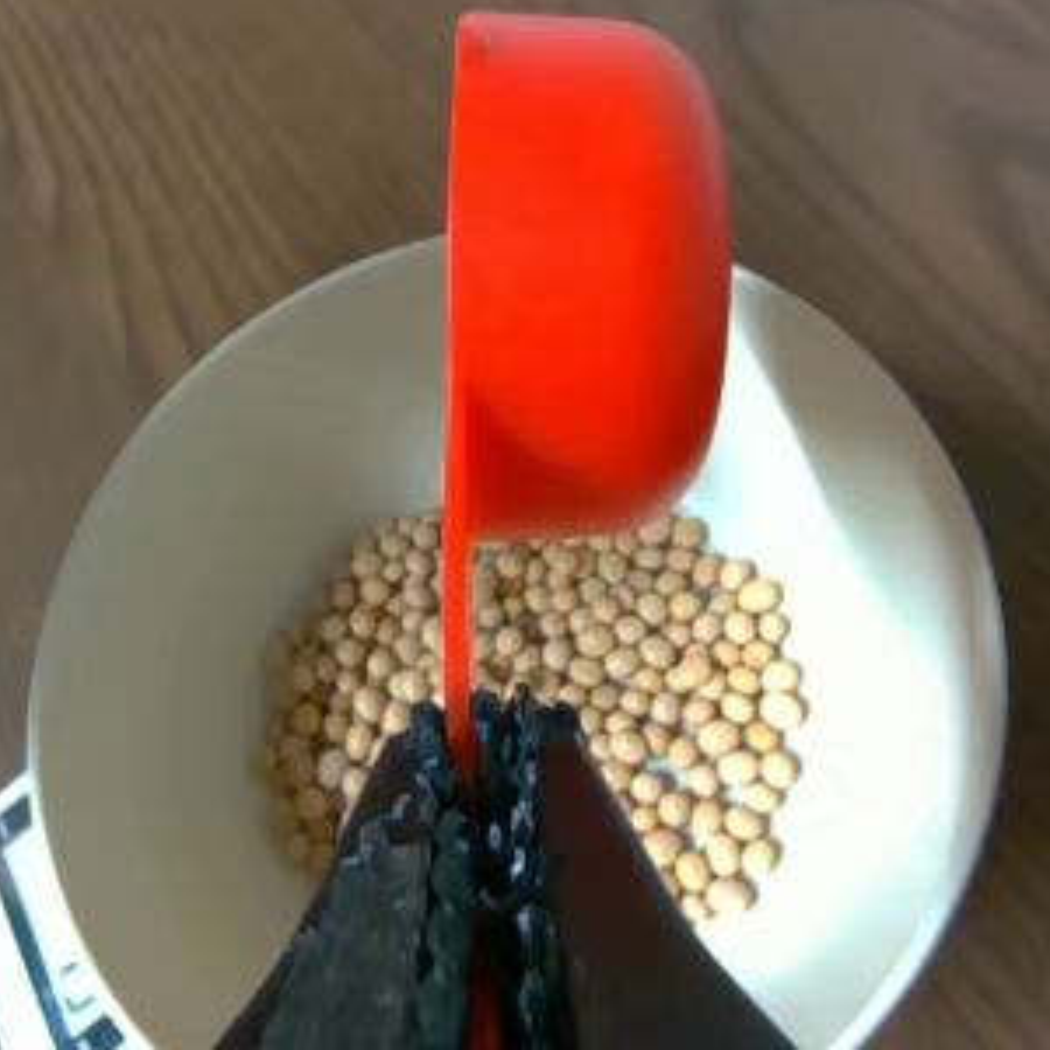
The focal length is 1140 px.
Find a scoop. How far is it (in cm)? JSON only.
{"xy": [589, 257], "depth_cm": 10.4}
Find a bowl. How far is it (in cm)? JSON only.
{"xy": [278, 453], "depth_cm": 25.4}
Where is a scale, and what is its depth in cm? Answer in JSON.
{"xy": [29, 992], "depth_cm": 26.9}
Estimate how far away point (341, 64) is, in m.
0.426
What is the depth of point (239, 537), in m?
0.254
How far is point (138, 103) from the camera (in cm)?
44.5
